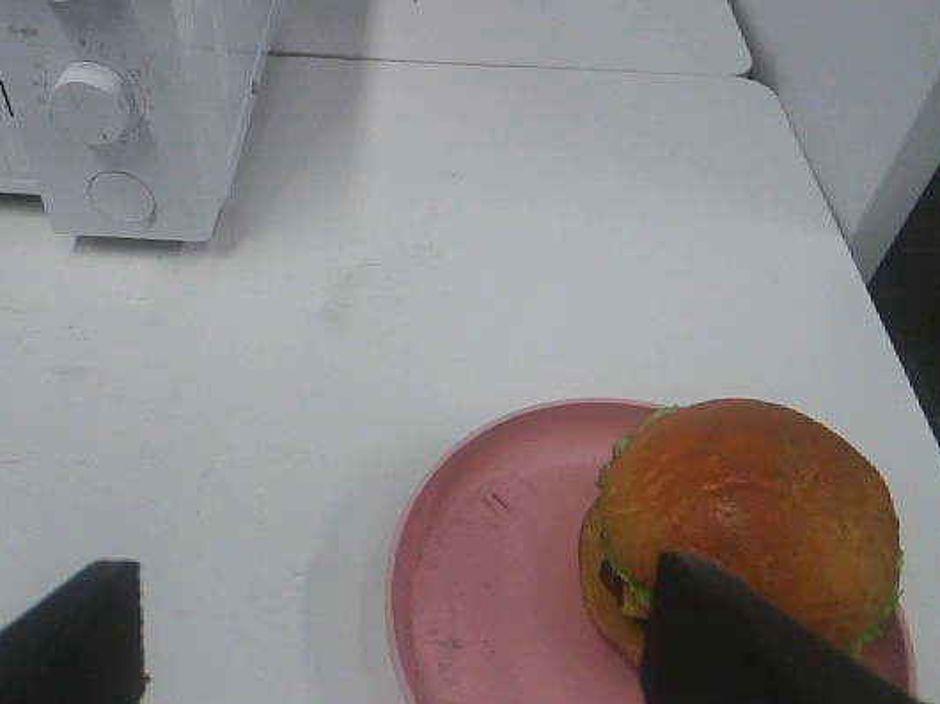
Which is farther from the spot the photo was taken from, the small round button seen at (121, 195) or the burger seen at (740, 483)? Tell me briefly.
That's the small round button.
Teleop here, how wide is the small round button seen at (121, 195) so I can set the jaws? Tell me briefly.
Approximately 1.4 inches.
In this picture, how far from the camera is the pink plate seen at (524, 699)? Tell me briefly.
13.7 inches from the camera.
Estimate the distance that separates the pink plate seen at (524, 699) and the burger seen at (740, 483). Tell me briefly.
Close to 4.9 inches.
